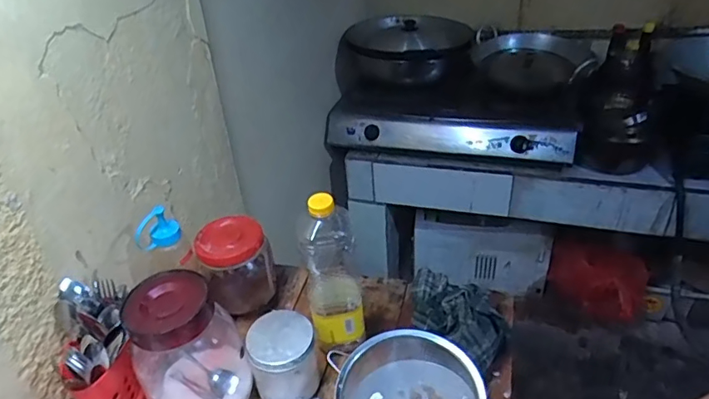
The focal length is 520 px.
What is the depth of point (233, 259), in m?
0.775
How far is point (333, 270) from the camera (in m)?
0.688
